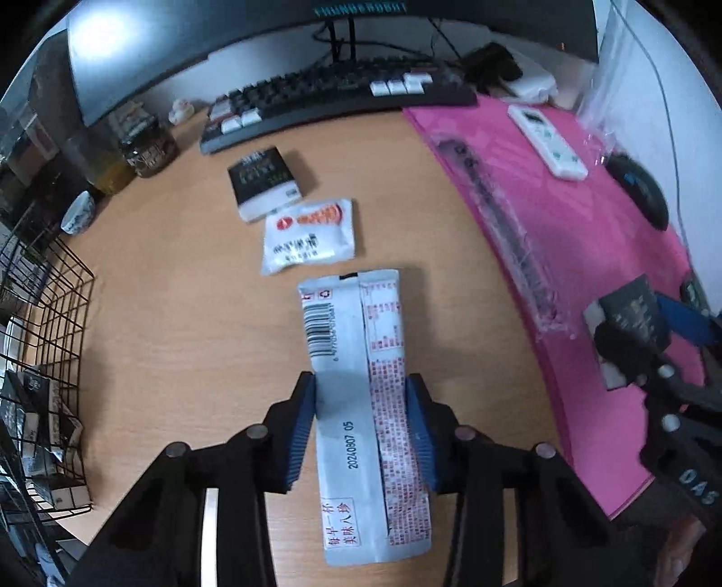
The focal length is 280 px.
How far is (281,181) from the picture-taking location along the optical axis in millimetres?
180

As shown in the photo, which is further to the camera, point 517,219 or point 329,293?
point 517,219

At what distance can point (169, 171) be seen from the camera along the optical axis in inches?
9.59

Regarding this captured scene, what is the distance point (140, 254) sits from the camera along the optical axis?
0.197 meters

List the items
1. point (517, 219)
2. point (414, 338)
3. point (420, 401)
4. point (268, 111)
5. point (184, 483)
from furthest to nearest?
point (268, 111) → point (517, 219) → point (414, 338) → point (420, 401) → point (184, 483)

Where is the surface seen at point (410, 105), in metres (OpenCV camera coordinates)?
(0.056, -0.213, 0.233)

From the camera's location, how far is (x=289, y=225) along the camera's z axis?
0.181 meters

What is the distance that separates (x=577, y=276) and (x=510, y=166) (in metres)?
0.114

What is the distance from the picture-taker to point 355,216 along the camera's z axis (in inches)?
7.36

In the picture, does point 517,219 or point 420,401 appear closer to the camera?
point 420,401

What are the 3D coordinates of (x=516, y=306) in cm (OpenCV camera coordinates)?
(9.9, 0.0, 15.4)

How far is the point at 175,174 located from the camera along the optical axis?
0.238m

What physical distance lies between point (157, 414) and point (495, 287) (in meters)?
0.239

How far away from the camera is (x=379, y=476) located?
105 mm

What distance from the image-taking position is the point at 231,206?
0.204 metres

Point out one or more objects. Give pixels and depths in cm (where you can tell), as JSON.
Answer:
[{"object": "wire basket", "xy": [54, 316]}, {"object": "black box", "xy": [264, 181], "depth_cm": 18.2}, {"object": "small white sachet", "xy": [309, 237], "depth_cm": 17.4}, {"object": "wooden desk", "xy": [181, 316], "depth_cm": 16.8}, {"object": "long white packet", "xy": [352, 339], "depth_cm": 12.4}, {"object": "tissue pack", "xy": [632, 312]}]

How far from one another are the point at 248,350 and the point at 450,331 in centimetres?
11.8

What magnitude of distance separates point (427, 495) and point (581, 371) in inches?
4.86
